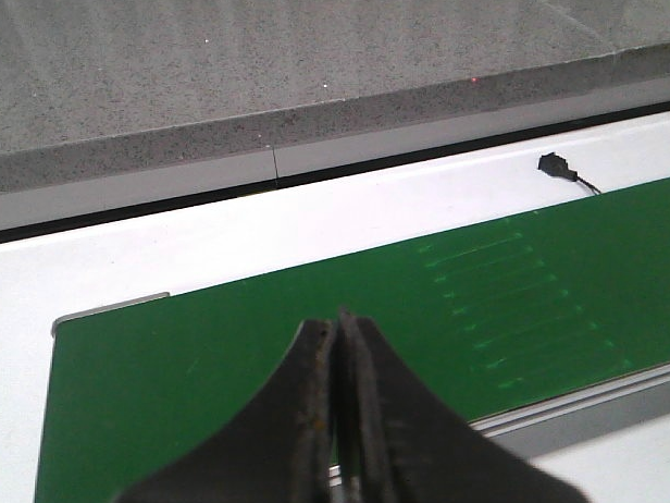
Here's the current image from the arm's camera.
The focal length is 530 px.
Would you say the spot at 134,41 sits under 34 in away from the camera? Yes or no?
yes
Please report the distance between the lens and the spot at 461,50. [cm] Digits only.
57.7
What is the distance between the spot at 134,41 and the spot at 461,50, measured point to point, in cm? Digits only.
38.4
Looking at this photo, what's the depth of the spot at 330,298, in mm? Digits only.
370
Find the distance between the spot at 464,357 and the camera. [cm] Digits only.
33.0
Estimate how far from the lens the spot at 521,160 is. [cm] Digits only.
59.0
